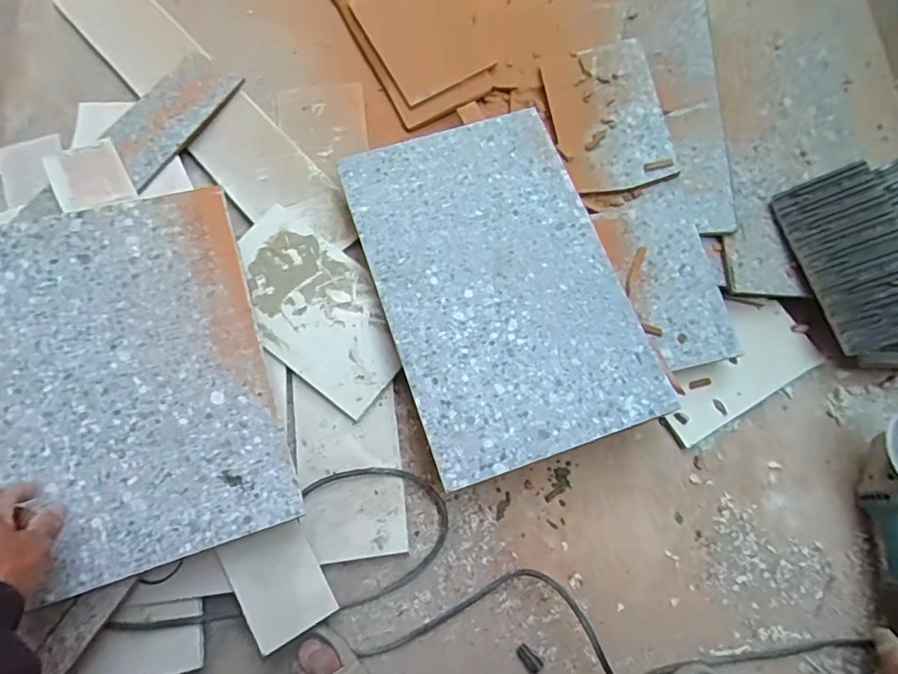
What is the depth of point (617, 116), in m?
0.663
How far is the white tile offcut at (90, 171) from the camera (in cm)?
63.0
